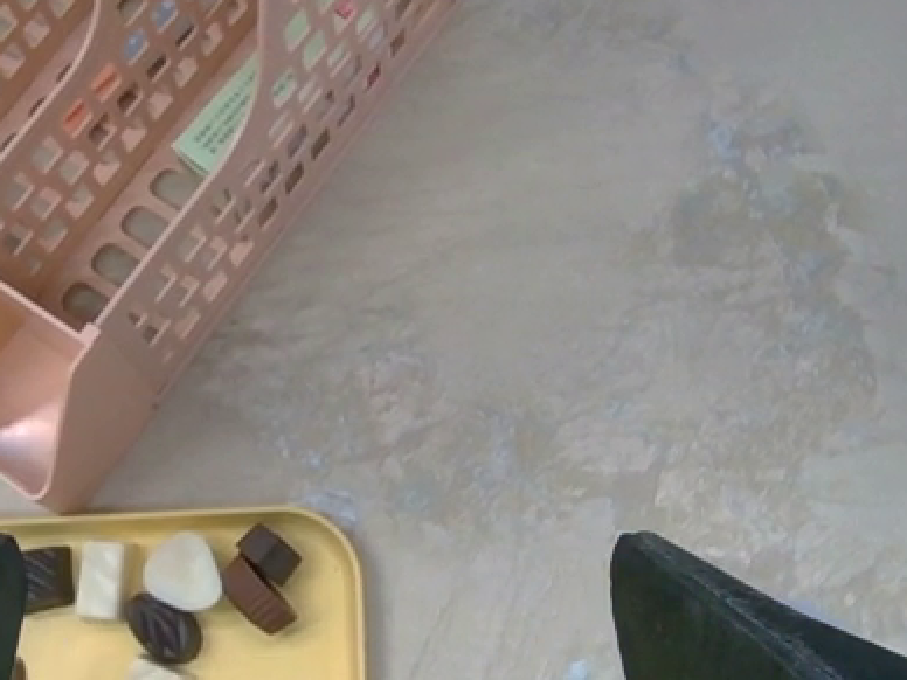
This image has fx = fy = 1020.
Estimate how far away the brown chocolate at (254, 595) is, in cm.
41.3
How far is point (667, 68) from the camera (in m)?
0.482
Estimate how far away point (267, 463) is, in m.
0.453
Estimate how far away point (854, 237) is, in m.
0.449
